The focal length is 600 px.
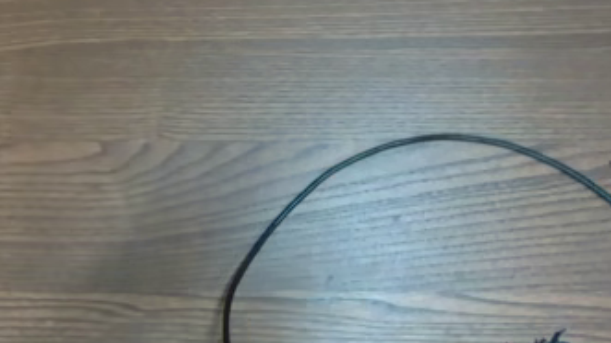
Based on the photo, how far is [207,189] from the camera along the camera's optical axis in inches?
19.02

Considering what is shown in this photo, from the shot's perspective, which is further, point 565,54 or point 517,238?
point 565,54

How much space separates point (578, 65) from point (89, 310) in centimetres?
45.0

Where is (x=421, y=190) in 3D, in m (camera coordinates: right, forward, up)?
(0.092, 0.495, -0.015)

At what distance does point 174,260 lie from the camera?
471 millimetres

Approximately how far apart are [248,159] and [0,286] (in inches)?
8.74

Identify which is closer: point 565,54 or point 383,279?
point 383,279

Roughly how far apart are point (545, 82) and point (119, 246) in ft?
1.239

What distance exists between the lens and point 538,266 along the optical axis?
49.1 cm

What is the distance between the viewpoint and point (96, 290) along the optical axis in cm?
46.2

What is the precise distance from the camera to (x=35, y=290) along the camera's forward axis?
18.05 inches

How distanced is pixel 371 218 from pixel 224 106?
0.498 feet

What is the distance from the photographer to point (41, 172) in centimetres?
47.6

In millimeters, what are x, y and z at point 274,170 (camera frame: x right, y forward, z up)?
(-27, 490, 1)

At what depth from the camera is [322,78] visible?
1.663 ft

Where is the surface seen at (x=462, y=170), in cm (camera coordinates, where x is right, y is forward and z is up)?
(12.6, 50.0, 0.1)

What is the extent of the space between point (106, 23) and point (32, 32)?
0.065 metres

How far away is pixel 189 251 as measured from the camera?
1.550 feet

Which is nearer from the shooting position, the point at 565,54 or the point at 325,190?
the point at 325,190

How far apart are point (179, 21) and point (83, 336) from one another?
10.69 inches

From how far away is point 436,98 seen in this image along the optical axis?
0.511 metres
